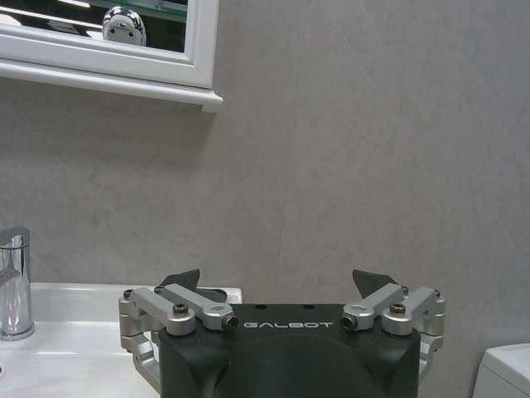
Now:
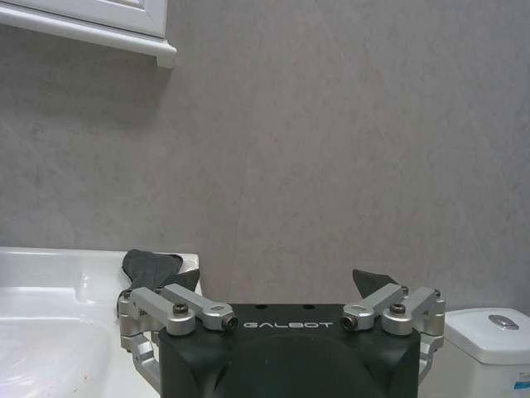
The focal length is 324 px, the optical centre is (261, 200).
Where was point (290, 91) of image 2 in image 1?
[327, 128]
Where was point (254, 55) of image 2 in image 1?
[292, 96]
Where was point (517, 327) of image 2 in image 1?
out of view
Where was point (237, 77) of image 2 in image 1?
[276, 117]
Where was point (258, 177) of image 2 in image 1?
[298, 212]
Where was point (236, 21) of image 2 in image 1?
[274, 66]
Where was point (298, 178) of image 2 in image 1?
[337, 211]
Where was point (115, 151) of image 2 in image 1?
[163, 191]
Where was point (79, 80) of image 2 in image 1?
[132, 129]
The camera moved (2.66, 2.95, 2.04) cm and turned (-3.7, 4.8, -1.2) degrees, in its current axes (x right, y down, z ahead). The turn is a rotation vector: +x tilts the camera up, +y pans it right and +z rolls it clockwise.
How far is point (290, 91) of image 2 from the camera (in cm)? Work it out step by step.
In image 1: (327, 128)
Lens distortion: small
Corrected for the turn = (327, 128) rotated by (3.7, -4.8, 1.2) degrees = (302, 108)
Disparity in y = 108 − 91 = 17 px
Pixels from centre = 108 − 200 = -92 px
Depth = (focal length × move down − pixels from centre × move ahead) ÷ disparity = (324 × 2.95 − (-92) × 2.04) ÷ 17 = (955.8 − (-187.68)) ÷ 17 = 1143.48 ÷ 17 = 67.3 cm
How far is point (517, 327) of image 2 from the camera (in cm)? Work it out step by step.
In image 1: out of view, so can't triangulate
Depth ≈ 86.3 cm
